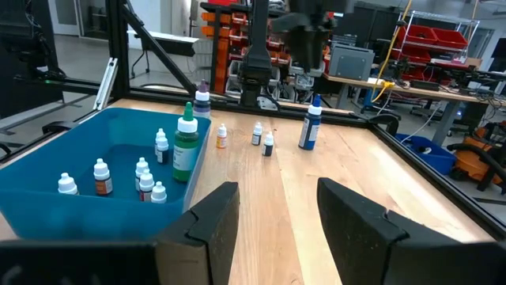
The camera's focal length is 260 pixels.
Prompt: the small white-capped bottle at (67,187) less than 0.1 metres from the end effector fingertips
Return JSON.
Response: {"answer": false}

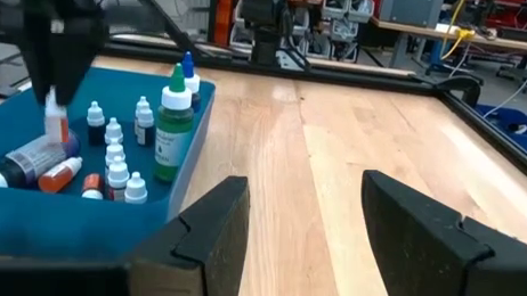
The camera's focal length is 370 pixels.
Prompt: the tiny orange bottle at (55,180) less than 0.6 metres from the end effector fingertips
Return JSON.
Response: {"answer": true}

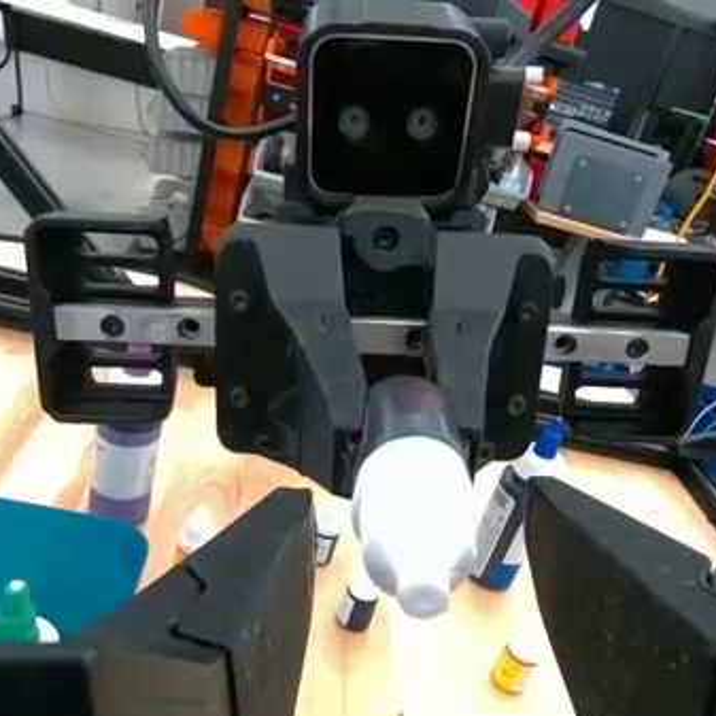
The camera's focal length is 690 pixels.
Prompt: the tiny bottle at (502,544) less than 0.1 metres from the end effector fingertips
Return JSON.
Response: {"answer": false}

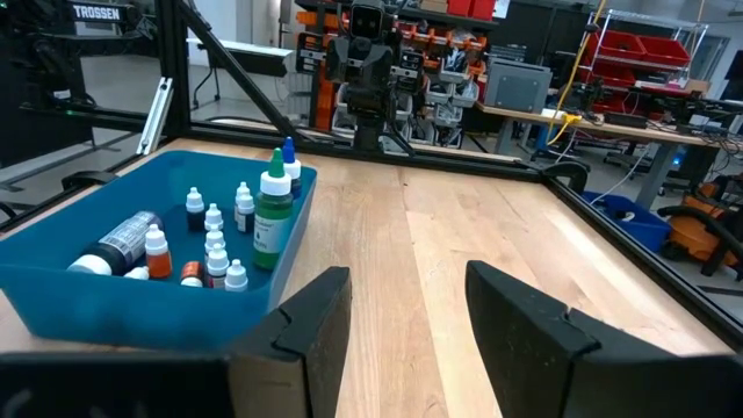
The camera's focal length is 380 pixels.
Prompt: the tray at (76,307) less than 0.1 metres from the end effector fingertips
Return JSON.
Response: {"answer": false}

